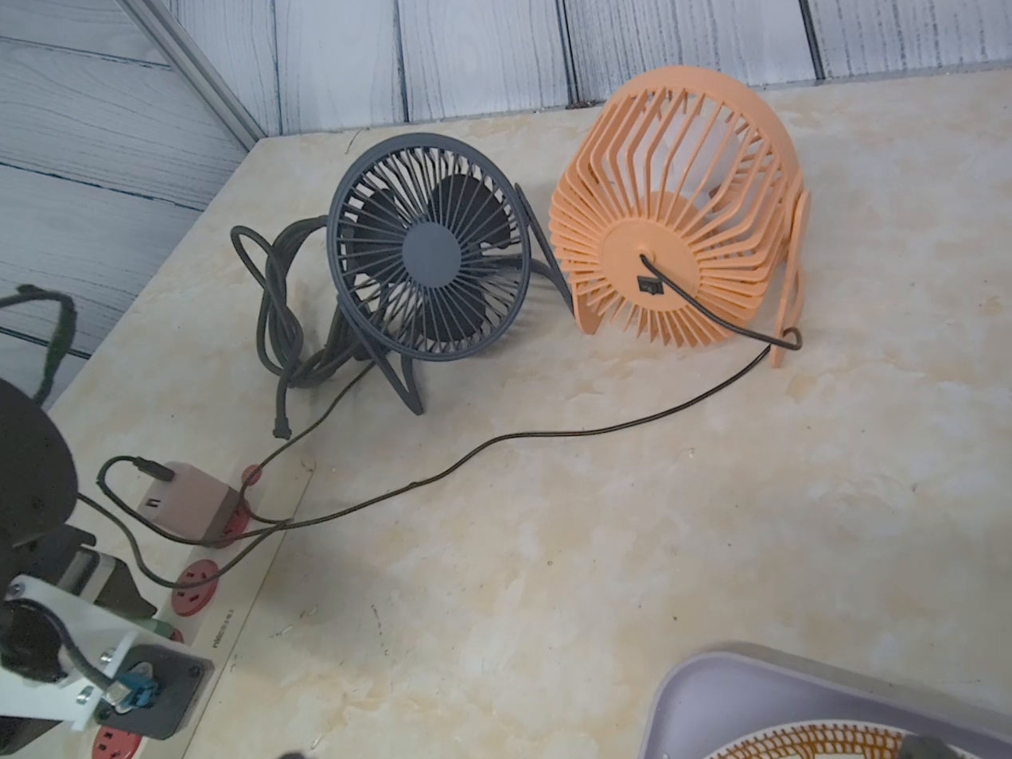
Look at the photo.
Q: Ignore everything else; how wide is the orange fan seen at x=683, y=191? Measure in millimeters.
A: Roughly 143 mm.
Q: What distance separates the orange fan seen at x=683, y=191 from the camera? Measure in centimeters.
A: Roughly 28.9 cm.
